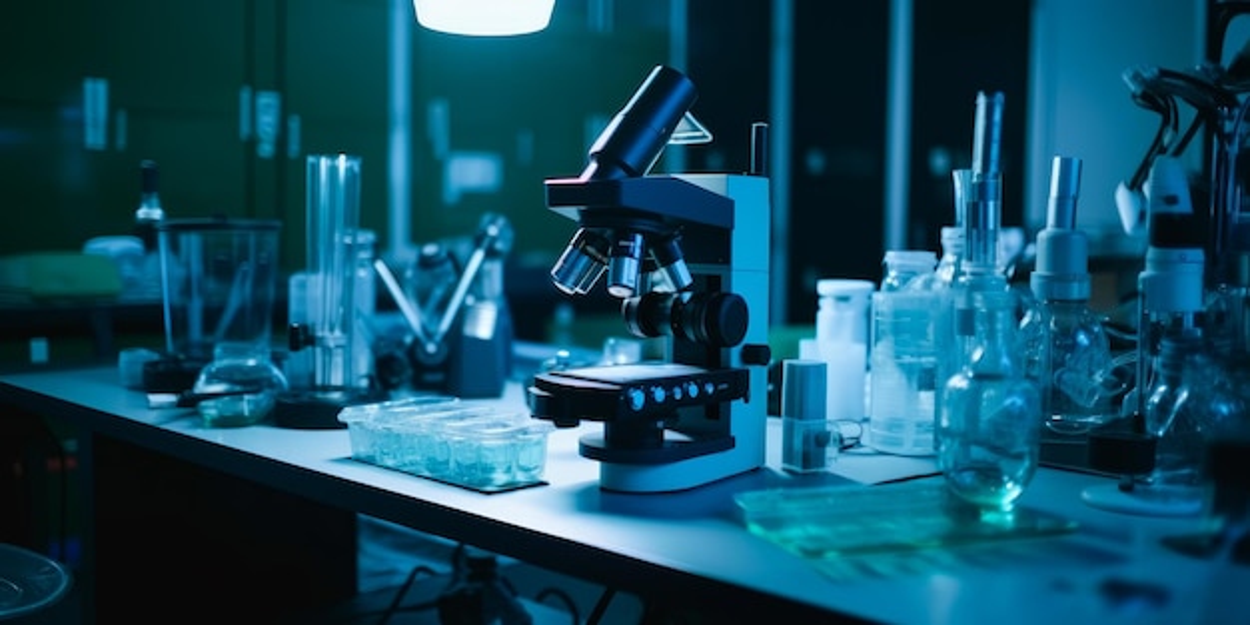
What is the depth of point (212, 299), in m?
1.96
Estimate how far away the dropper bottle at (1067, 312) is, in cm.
133.2
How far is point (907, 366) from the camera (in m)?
1.36
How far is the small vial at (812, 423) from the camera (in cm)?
124.1
